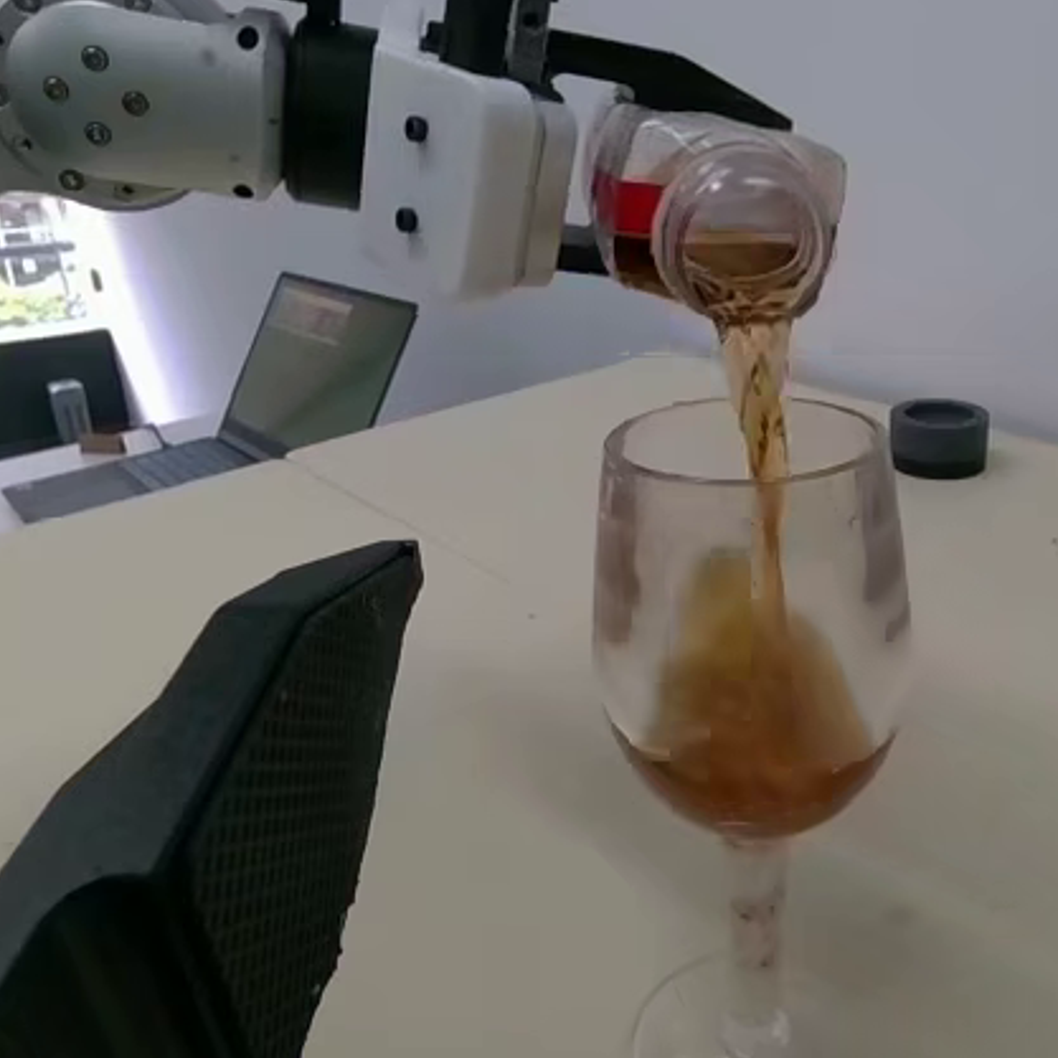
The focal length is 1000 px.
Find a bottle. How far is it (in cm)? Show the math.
Position in the image: (711, 209)
Endpoints: (688, 306), (727, 120)
Span in the image = √((727 − 688)² + (306 − 120)²) = 190 px
True span ≈ 4.1 cm
Distance = focal length × true span / span in the image = 1000 × 4.1 / 190 = 21.6 cm
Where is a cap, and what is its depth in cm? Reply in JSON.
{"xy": [937, 437], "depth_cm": 60.4}
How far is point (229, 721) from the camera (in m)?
0.07
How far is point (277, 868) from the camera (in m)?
0.07
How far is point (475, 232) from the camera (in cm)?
20.2
